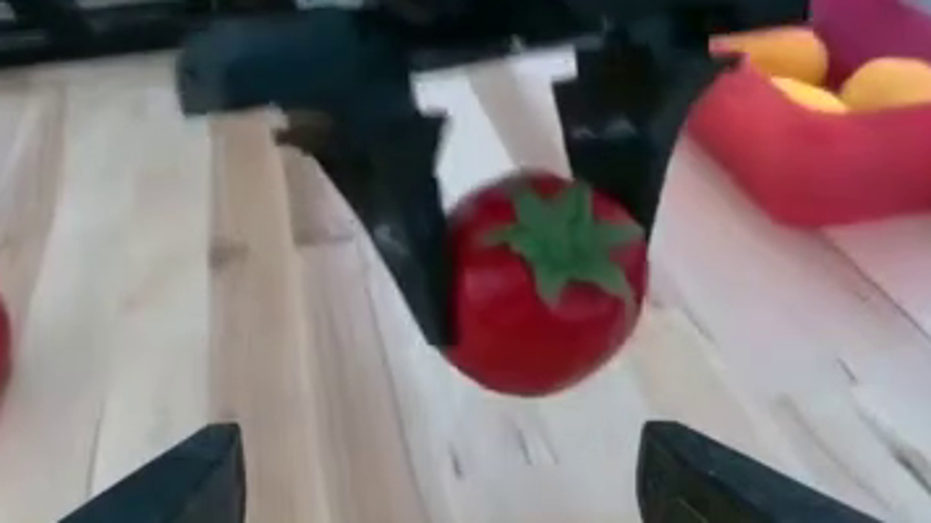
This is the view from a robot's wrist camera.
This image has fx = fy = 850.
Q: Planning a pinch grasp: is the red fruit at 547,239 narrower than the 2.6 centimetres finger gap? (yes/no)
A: no
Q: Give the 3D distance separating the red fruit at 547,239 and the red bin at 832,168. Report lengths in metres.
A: 0.243 metres
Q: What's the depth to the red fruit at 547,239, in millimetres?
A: It's about 237 millimetres away.
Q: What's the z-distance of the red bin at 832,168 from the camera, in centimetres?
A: 40.2 centimetres from the camera.
